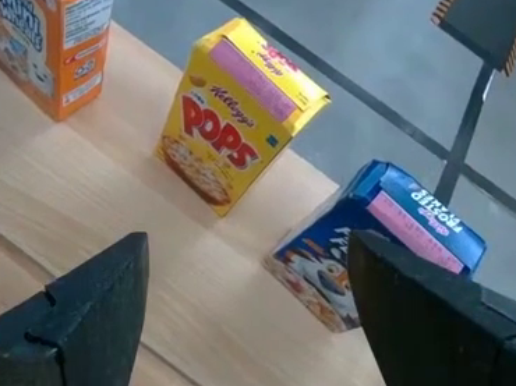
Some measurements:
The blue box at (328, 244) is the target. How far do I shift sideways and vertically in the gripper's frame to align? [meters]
right 0.058 / down 0.077
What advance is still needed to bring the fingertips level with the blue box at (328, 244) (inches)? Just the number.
5.4
